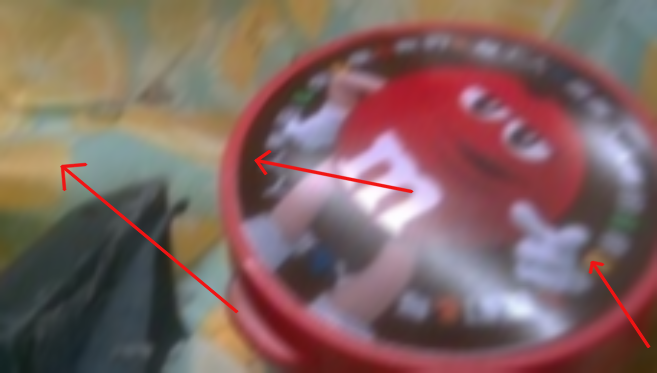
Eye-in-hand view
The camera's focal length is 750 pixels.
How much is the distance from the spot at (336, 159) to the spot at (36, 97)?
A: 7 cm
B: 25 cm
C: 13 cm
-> C
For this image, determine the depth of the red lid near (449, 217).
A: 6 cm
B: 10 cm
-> B
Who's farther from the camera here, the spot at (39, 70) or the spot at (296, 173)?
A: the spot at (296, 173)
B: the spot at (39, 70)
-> B
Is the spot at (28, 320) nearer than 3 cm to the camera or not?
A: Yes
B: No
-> B
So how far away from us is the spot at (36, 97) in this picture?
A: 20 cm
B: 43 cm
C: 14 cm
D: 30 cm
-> A
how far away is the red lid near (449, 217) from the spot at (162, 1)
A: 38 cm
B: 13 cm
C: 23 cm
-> B
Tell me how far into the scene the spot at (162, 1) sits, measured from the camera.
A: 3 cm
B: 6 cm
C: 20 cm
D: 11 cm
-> C
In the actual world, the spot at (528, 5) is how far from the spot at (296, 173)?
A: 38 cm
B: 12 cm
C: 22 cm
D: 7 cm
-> D
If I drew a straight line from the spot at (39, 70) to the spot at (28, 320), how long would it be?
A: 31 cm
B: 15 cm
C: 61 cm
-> B
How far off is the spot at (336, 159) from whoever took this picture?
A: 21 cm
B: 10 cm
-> B
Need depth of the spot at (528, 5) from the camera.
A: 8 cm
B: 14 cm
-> B
